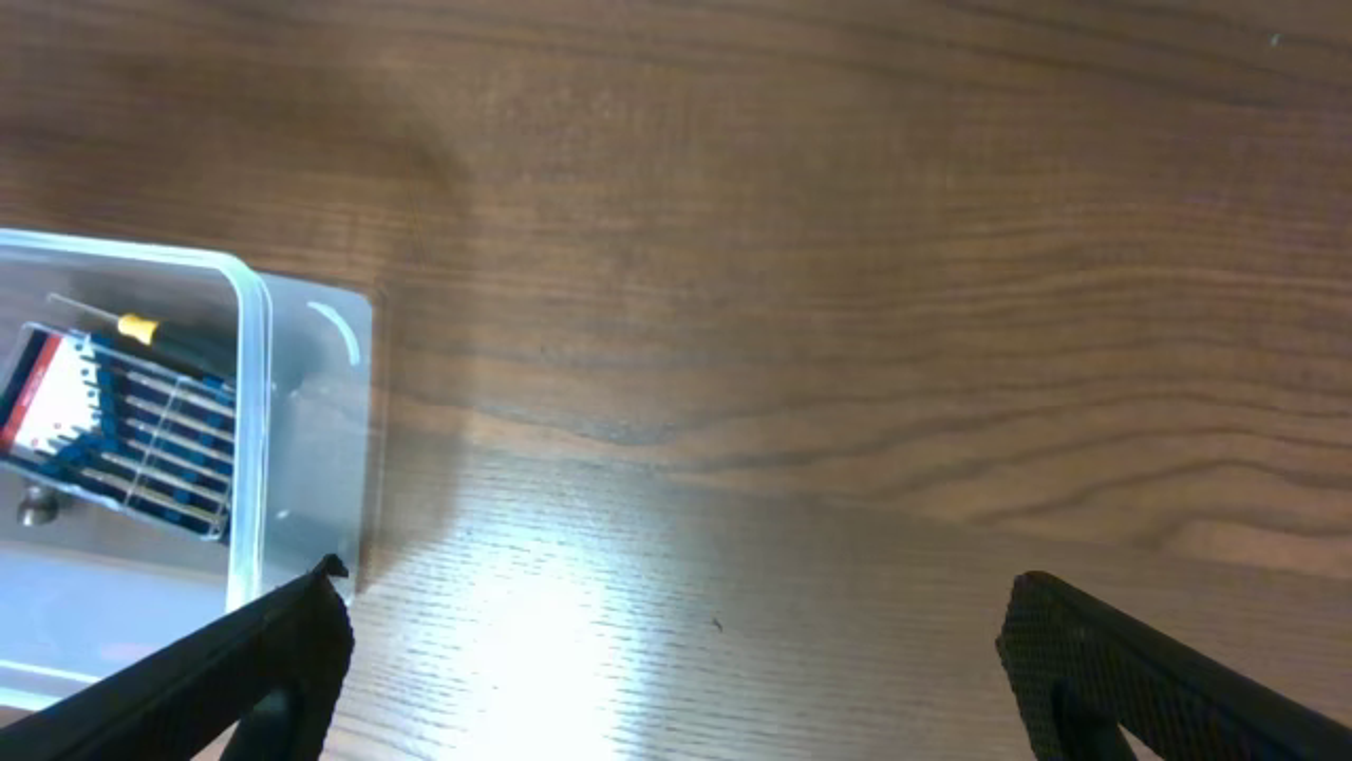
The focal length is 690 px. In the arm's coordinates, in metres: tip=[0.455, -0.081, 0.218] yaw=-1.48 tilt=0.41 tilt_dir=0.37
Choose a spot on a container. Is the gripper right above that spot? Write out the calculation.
Container: pixel (115, 582)
Where the gripper would land: (731, 435)
Gap right in the picture ≈ -0.336 m
Gap up in the picture ≈ -0.089 m
Picture right, in the arm's axes = (cos(yaw), sin(yaw)) = (cos(-1.48), sin(-1.48)) = (0.091, -0.996)
Picture up, in the arm's axes = (-sin(yaw), cos(yaw)) = (0.996, 0.091)
Move = gap right · picture right + gap up · picture up = -0.336 · (0.091, -0.996) + (-0.089) · (0.996, 0.091) = (-0.119, 0.327) m
New position = tip + move = (0.455, -0.081) + (-0.119, 0.327) = (0.336, 0.246) m
Distance to move = √((-0.119)² + 0.327²) = 0.348 m
Lined up (within 0.02 m)? 0.348 ≥ 0.02, so no
